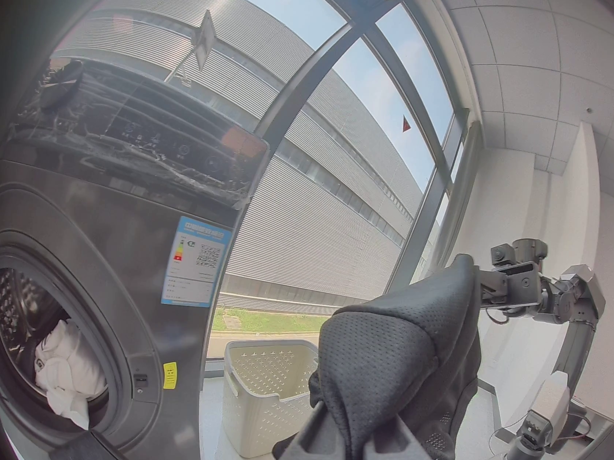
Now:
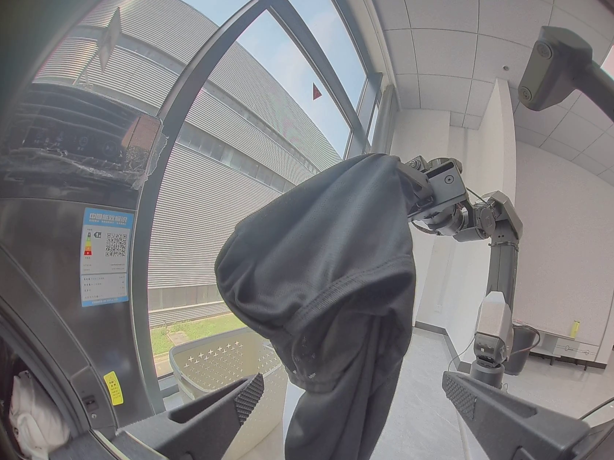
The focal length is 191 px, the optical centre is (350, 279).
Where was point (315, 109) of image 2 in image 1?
[402, 140]
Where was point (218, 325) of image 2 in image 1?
[271, 321]
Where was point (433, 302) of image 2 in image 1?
[489, 356]
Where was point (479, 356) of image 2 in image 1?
[525, 435]
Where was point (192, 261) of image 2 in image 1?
[263, 258]
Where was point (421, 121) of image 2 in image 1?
[505, 160]
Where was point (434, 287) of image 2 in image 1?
[492, 340]
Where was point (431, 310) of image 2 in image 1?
[483, 364]
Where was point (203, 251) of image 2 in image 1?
[275, 252]
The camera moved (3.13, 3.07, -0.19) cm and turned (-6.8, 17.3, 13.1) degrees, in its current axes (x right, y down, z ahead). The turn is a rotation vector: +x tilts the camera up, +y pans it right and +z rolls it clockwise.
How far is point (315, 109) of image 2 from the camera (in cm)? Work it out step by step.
Match in image 1: (402, 140)
Lens distortion: too large to triangulate
Depth ≈ 92.5 cm
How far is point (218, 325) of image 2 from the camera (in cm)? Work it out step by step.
Match in image 1: (271, 321)
Lens distortion: too large to triangulate
Depth ≈ 81.1 cm
